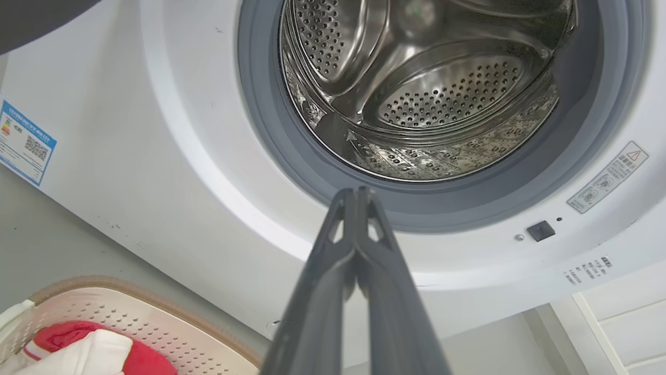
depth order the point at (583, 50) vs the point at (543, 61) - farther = point at (543, 61)
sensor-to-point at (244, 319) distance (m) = 0.562
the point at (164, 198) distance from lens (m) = 0.427
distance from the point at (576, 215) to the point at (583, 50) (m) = 0.166
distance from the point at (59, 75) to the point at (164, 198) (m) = 0.163
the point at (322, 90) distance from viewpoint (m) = 0.733
